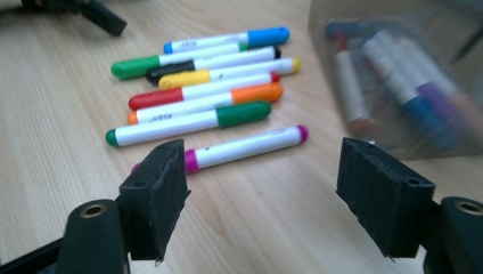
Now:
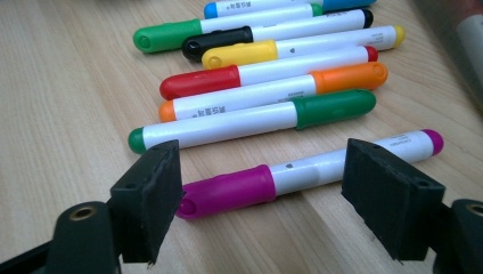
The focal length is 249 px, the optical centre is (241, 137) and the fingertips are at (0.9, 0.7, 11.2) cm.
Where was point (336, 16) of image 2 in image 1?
[253, 51]
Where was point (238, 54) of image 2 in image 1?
[183, 79]
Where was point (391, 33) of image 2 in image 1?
[289, 63]
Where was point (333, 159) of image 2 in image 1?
[236, 144]
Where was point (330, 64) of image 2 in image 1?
[244, 85]
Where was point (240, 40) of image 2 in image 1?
[186, 69]
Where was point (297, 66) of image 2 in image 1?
[222, 86]
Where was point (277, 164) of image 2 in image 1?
[201, 148]
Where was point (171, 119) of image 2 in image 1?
[135, 123]
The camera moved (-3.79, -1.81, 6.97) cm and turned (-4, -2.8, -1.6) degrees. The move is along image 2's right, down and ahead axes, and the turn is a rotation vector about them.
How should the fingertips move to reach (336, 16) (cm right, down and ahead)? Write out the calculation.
Same point in image 1: (253, 51)
Lens distortion: small
With the camera's turn undone = (253, 51) rotated by (4, 2.8, 1.6) degrees = (268, 31)
Shift in x = 268 - 336 = -68 px
Pixels from centre = 268 - 241 = 27 px
Depth = (focal length * move right - pixels from centre * move ahead) / shift = (249 * (-3.79) - 27 * 6.97) / (-68) = (-943.71 - 188.19) / (-68) = -1131.9 / (-68) = 16.6 cm
Right of the camera = (x - centre x) * depth / focal length = (336 - 241) * 16.6 / 249 = 6.3 cm
Down from the camera = (y - centre y) * depth / focal length = (16 - 137) * 16.6 / 249 = -8.1 cm
Offset = (right, down, depth) - fingertips = (6.3, -8.1, 16.6) - (0.9, 0.7, 11.2) = (5.4, -8.8, 5.4) cm
Between the fingers? no
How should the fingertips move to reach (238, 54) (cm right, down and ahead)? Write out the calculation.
Same point in image 1: (183, 79)
Lens distortion: small
With the camera's turn undone = (183, 79) rotated by (4, 2.8, 1.6) degrees = (197, 60)
Shift in x = 197 - 238 = -41 px
Pixels from centre = 197 - 241 = -44 px
Depth = (focal length * move right - pixels from centre * move ahead) / shift = (249 * (-3.79) - (-44) * 6.97) / (-41) = (-943.71 - (-306.68)) / (-41) = -637.03 / (-41) = 15.5 cm
Right of the camera = (x - centre x) * depth / focal length = (238 - 241) * 15.5 / 249 = -0.2 cm
Down from the camera = (y - centre y) * depth / focal length = (54 - 137) * 15.5 / 249 = -5.2 cm
Offset = (right, down, depth) - fingertips = (-0.2, -5.2, 15.5) - (0.9, 0.7, 11.2) = (-1.1, -5.9, 4.3) cm
Between the fingers? no
